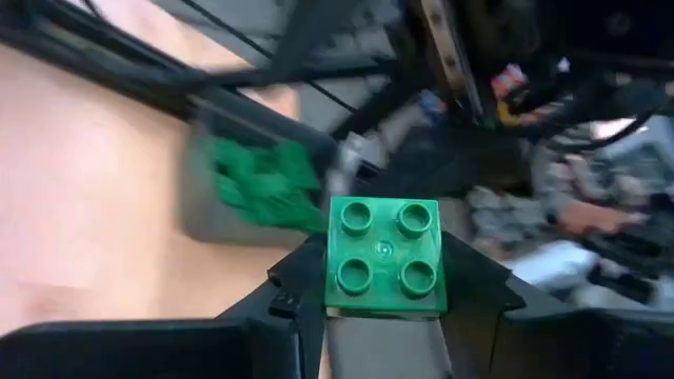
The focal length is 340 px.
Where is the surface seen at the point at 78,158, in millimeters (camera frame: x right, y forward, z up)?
(-227, 293, 30)

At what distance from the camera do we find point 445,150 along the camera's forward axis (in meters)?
0.155

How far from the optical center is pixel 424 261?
0.278 feet

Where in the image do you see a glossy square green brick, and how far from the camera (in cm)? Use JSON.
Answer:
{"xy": [384, 256], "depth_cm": 9.2}

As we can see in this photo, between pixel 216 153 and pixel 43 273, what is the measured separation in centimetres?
18.4

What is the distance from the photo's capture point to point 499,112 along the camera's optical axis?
16.6 cm

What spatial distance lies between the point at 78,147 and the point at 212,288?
0.173 meters

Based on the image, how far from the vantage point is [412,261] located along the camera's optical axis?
0.283ft

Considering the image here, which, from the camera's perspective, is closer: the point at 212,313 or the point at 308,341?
the point at 308,341

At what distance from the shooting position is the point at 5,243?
9.19 inches

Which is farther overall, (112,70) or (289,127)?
(289,127)

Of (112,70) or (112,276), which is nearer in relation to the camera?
(112,276)

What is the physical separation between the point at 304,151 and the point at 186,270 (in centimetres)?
22.2

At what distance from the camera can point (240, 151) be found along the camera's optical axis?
38.2 centimetres

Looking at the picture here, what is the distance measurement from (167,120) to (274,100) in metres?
0.193

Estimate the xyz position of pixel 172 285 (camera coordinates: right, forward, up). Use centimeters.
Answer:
(-14.8, 29.9, -8.2)

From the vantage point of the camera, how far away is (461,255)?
3.30 inches

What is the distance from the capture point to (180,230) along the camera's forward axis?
0.329m
